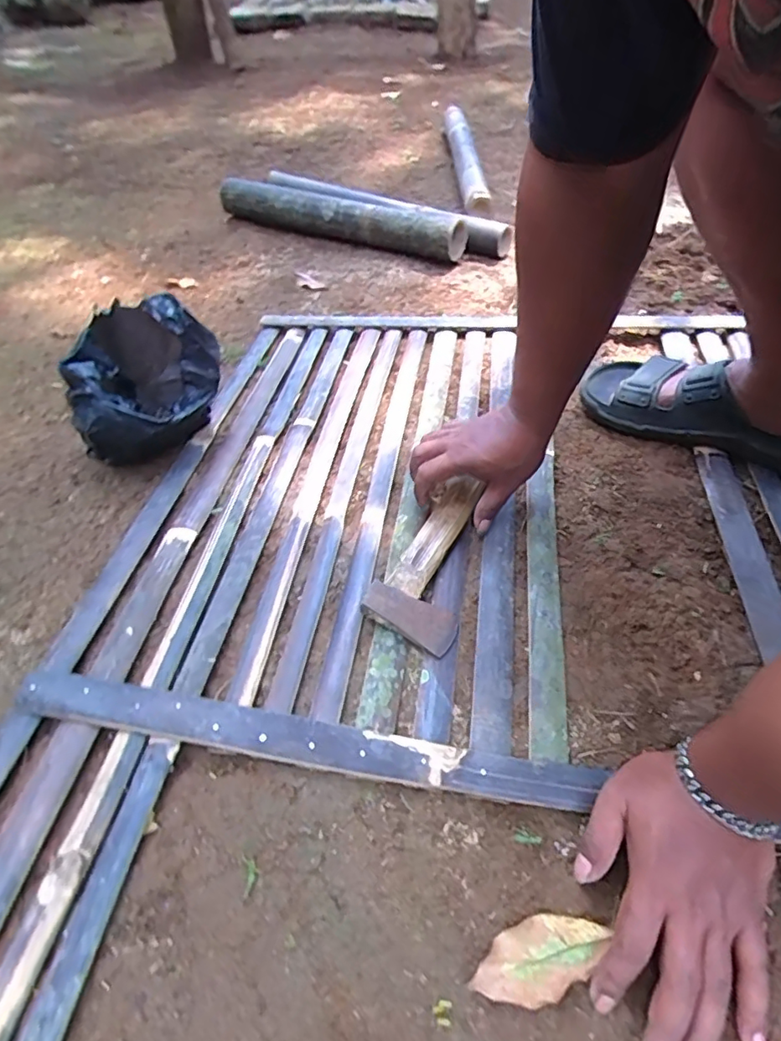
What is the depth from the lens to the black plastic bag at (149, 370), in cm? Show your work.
Edge pixels: (142, 300), (142, 462)
Physical span across the view ~ 19.8 cm
Span in the image = 462 - 300 = 162 px
Focal length ~ 540 px
Distance = focal length * physical span / span in the image = 540 * 19.8 / 162 = 66.0 cm
